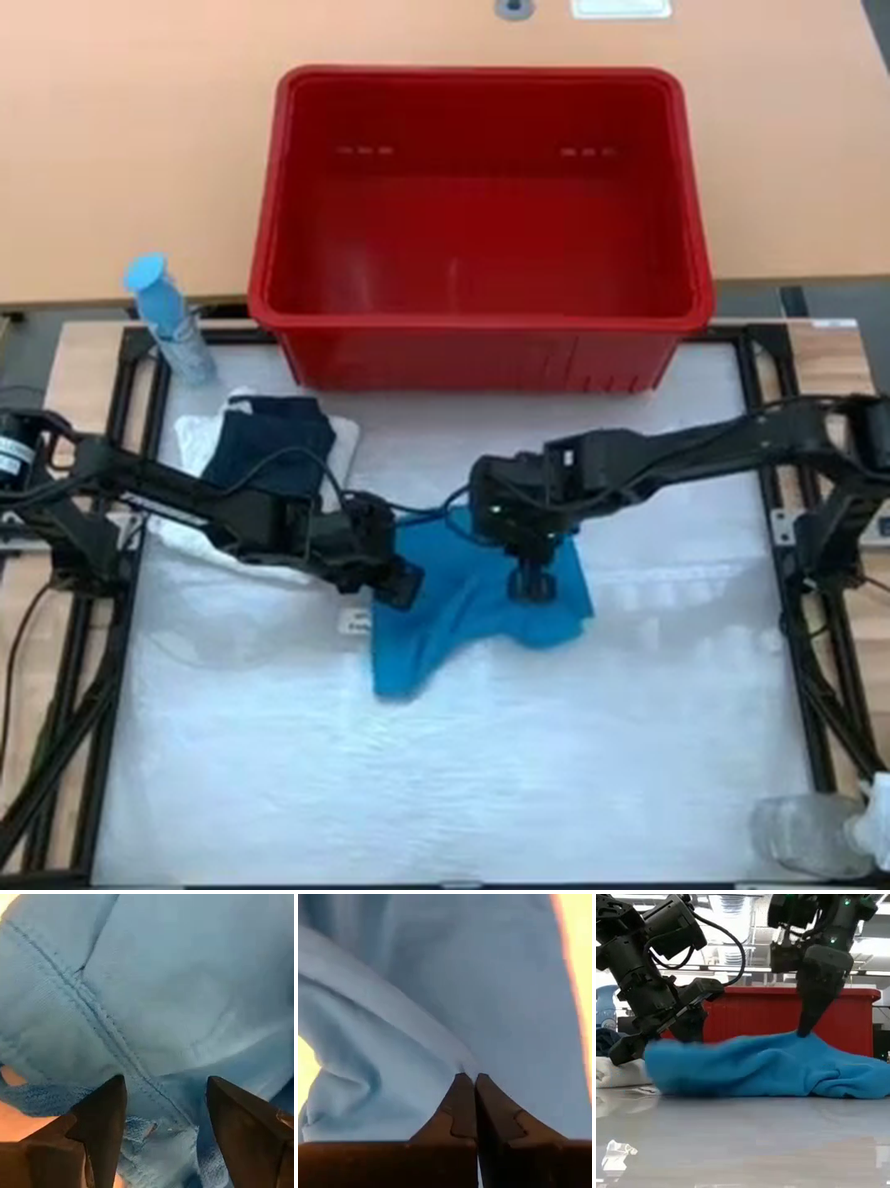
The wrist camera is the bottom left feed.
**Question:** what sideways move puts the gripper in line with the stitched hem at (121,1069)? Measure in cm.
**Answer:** 1.7 centimeters to the left

